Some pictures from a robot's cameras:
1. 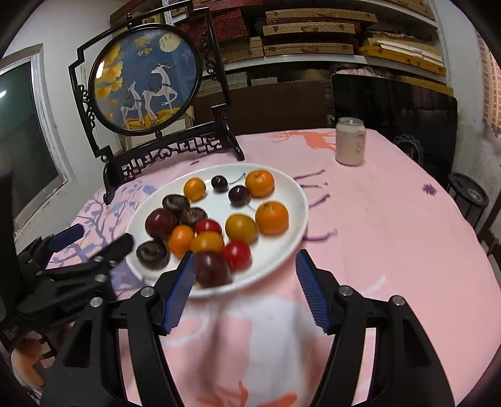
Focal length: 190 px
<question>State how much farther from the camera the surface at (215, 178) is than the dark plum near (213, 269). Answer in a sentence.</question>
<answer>The depth gap between the dark plum near (213, 269) and the farther surface at (215, 178) is 16.5 centimeters.</answer>
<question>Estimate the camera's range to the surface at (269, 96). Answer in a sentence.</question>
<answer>In camera coordinates, the surface at (269, 96) has a depth of 99.5 centimeters.</answer>
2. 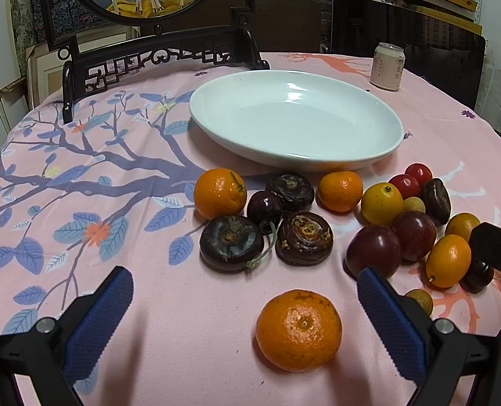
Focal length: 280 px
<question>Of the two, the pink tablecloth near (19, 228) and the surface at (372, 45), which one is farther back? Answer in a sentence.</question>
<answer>Of the pink tablecloth near (19, 228) and the surface at (372, 45), the one with the larger depth is the surface at (372, 45).</answer>
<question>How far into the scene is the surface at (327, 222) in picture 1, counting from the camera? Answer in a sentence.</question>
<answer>The surface at (327, 222) in picture 1 appears at a camera distance of 23.8 centimeters.</answer>
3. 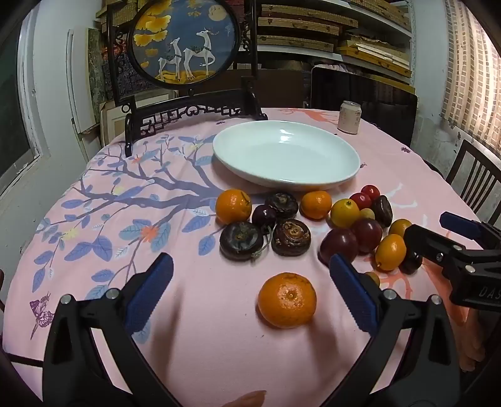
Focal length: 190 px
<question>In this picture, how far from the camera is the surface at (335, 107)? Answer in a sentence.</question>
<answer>The surface at (335, 107) lies at roughly 108.8 centimeters from the camera.</answer>
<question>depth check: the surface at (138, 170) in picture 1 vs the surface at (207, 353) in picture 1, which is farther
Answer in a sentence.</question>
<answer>When the surface at (138, 170) in picture 1 and the surface at (207, 353) in picture 1 are compared by camera distance, the farther is the surface at (138, 170) in picture 1.</answer>
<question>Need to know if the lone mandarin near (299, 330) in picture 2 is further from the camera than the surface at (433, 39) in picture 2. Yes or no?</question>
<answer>No</answer>
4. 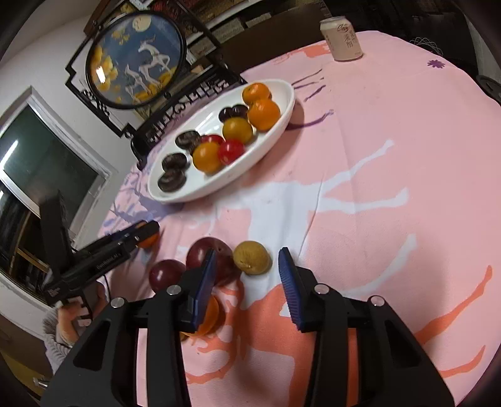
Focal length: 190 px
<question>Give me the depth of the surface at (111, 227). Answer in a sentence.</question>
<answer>The surface at (111, 227) has a depth from the camera of 40.7 centimeters.</answer>
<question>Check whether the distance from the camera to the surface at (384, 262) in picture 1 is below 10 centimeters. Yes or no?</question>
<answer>No</answer>
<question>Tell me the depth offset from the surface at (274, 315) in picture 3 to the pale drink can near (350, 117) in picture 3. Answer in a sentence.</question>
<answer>Along the optical axis, the pale drink can near (350, 117) in picture 3 is offset behind the surface at (274, 315) in picture 3 by 33.8 centimeters.</answer>
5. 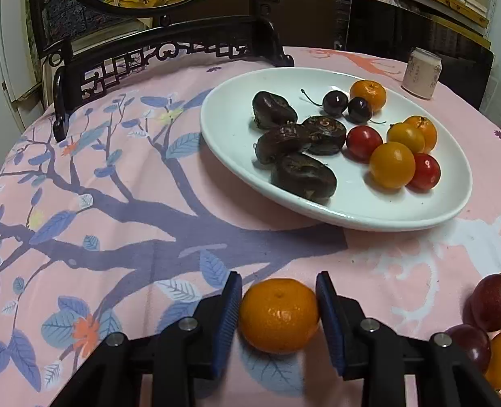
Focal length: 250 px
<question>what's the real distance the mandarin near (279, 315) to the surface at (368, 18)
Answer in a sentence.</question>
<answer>The mandarin near (279, 315) and the surface at (368, 18) are 310.3 centimeters apart.</answer>
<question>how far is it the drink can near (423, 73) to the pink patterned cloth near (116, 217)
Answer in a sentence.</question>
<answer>The distance separating the drink can near (423, 73) and the pink patterned cloth near (116, 217) is roughly 49.1 centimeters.</answer>
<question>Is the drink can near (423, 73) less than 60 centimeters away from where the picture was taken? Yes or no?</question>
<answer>Yes</answer>
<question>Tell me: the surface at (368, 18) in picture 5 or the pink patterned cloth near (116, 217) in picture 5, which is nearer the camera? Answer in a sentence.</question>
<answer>Of the surface at (368, 18) in picture 5 and the pink patterned cloth near (116, 217) in picture 5, the one in front from the camera's view is the pink patterned cloth near (116, 217) in picture 5.</answer>
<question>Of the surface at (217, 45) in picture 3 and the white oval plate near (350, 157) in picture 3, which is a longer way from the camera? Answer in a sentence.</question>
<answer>Measured from the camera, the farther of the surface at (217, 45) in picture 3 and the white oval plate near (350, 157) in picture 3 is the surface at (217, 45) in picture 3.</answer>
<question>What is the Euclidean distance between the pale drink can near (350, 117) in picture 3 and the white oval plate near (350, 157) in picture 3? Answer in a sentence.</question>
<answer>The white oval plate near (350, 157) in picture 3 lies at a distance from the pale drink can near (350, 117) in picture 3 of about 23.2 centimeters.</answer>
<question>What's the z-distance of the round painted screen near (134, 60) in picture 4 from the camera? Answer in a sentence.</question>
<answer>The depth of the round painted screen near (134, 60) in picture 4 is 34.1 centimeters.</answer>
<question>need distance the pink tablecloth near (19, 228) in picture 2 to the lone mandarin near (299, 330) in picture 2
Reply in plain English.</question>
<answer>Straight-line distance, the pink tablecloth near (19, 228) in picture 2 to the lone mandarin near (299, 330) in picture 2: 25.8 centimeters.</answer>
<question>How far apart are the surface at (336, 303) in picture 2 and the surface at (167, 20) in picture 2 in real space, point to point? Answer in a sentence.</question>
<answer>A straight line from the surface at (336, 303) in picture 2 to the surface at (167, 20) in picture 2 would be 50.7 centimeters long.</answer>
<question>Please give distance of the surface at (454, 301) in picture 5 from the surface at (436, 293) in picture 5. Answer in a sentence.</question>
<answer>The estimated distance from the surface at (436, 293) in picture 5 to the surface at (454, 301) in picture 5 is 1.7 centimeters.</answer>
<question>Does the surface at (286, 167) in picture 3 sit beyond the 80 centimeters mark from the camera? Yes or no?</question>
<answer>No</answer>
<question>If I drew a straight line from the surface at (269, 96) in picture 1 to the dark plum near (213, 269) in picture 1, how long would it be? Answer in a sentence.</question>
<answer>As the crow flies, the surface at (269, 96) in picture 1 to the dark plum near (213, 269) in picture 1 is 109.4 centimeters.</answer>
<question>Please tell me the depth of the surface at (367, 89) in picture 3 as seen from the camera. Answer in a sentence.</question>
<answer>The z-distance from the camera to the surface at (367, 89) in picture 3 is 98.9 centimeters.</answer>
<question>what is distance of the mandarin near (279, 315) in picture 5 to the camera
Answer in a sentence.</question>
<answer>In camera coordinates, the mandarin near (279, 315) in picture 5 has a depth of 9.6 centimeters.</answer>
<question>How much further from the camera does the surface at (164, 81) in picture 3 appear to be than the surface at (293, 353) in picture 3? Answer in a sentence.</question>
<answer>With the surface at (293, 353) in picture 3 set to zero depth, the surface at (164, 81) in picture 3 sits at 27.7 centimeters.</answer>
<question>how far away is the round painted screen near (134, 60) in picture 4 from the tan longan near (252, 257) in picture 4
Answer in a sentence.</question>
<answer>Going straight from the tan longan near (252, 257) in picture 4 to the round painted screen near (134, 60) in picture 4 covers 56.7 centimeters.</answer>
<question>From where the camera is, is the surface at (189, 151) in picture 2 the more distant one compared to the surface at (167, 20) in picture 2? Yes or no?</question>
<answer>No</answer>
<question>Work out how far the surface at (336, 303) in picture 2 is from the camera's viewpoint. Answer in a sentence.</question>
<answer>Along the camera's viewing axis, the surface at (336, 303) in picture 2 is 16.3 centimeters out.</answer>
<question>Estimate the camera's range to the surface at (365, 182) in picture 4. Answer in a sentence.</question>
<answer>From where the picture was taken, the surface at (365, 182) in picture 4 is about 12.4 centimeters away.</answer>
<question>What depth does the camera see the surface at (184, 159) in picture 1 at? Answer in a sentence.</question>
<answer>Looking through the camera, the surface at (184, 159) in picture 1 is about 52.0 centimeters away.</answer>
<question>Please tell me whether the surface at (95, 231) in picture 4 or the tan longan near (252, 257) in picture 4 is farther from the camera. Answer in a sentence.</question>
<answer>Given the surface at (95, 231) in picture 4 and the tan longan near (252, 257) in picture 4, the farther one from the lens is the surface at (95, 231) in picture 4.</answer>
